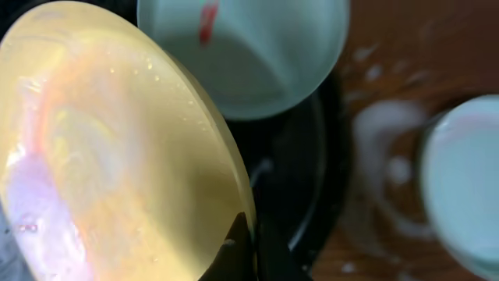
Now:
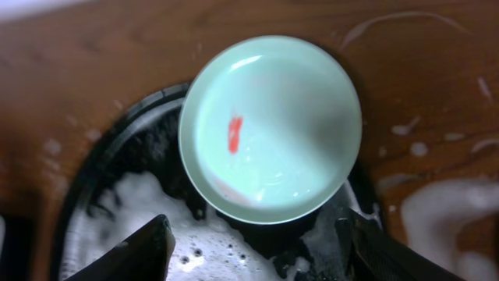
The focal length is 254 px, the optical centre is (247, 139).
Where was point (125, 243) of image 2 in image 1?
on the gripper
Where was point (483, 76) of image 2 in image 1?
[421, 26]
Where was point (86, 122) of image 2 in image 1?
out of view
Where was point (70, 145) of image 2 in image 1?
out of view
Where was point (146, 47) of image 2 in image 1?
out of view
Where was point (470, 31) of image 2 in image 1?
out of view
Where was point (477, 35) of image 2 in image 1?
out of view
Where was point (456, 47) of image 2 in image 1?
out of view
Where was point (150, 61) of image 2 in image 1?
out of view
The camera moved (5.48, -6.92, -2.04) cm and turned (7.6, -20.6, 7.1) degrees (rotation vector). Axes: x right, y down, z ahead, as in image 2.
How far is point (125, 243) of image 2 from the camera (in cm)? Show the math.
Same point in image 1: it moves with the camera, so can't triangulate
Depth ~ 7.1 cm
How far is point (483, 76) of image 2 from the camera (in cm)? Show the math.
Same point in image 1: (421, 26)
Lens distortion: small
Corrected for the turn = (421, 26) rotated by (-7.6, 20.6, -7.1) degrees = (565, -4)
Shift in x = 565 - 483 = 82 px
Pixels from centre = 565 - 247 = 318 px
Depth = (focal length * move right - pixels from centre * move ahead) / shift = (254 * 5.48 - 318 * (-2.04)) / 82 = (1391.92 - (-648.72)) / 82 = 2040.64 / 82 = 24.9 cm
